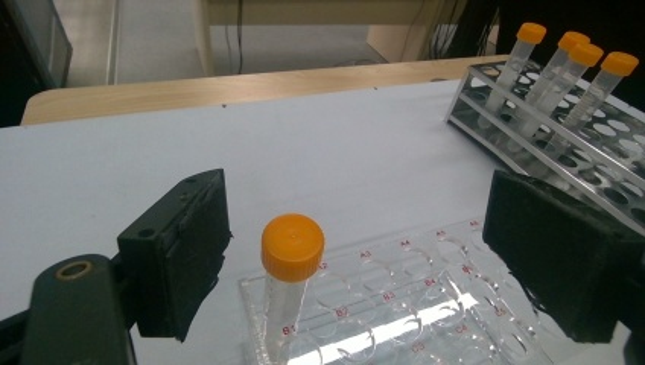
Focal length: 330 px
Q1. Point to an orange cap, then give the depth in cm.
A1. (294, 247), 11 cm

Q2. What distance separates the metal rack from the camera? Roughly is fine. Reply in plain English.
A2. About 28 cm.

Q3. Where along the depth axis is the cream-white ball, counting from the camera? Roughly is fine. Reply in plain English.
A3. This image doesn't seem to have a cream-white ball in it.

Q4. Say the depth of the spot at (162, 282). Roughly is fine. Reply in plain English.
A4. Close to 6 cm.

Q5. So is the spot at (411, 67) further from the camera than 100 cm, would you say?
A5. Nope

